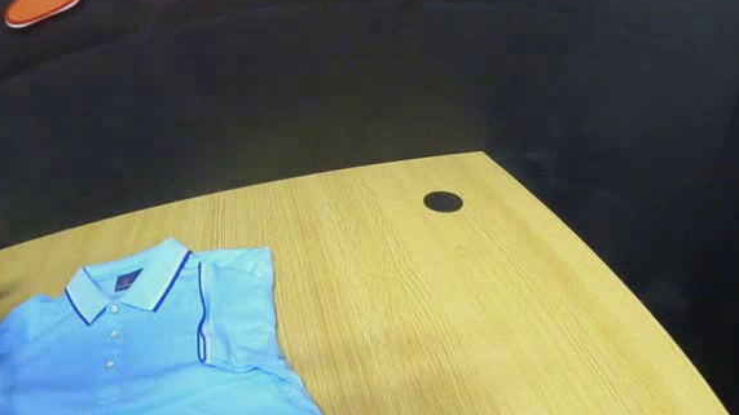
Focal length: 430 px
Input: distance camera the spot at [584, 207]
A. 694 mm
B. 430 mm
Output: A
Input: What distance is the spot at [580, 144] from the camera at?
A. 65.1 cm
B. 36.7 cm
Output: A
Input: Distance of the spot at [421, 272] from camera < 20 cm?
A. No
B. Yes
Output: A
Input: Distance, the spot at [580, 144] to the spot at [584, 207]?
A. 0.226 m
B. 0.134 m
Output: B
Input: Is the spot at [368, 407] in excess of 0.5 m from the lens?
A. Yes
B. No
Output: B
